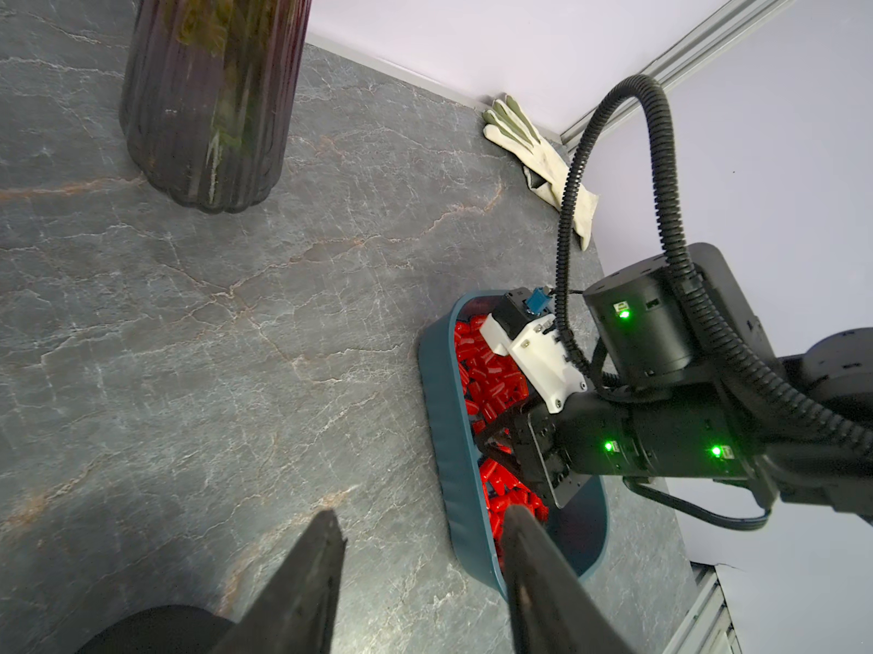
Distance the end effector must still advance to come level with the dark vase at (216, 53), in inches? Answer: Close to 6.4 inches.
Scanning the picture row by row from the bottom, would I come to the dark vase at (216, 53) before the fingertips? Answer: No.
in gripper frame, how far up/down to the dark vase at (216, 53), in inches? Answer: Go 4.7 inches up.
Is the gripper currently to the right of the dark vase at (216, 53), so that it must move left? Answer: Yes
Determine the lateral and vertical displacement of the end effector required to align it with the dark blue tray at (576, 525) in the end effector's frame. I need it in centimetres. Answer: Shift 16.1 centimetres right and 24.9 centimetres down.
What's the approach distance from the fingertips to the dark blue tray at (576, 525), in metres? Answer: 0.181 metres from the fingertips.
